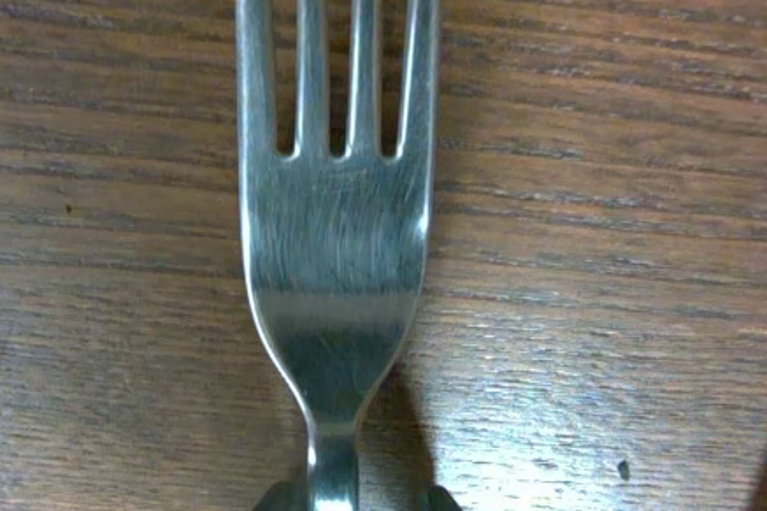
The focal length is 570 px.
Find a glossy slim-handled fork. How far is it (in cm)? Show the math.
Position in the image: (332, 208)
Endpoints: (250, 303), (415, 303)
Size in pixels = 415 - 250 = 165 px
Real size: about 2.4 cm
Depth = focal length * real size / size in pixels = 570 * 2.4 / 165 = 8.3 cm
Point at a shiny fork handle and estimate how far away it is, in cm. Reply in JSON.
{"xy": [332, 455], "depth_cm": 9.0}
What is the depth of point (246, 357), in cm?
8.9
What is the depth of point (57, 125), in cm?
7.7
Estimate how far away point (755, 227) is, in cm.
8.5
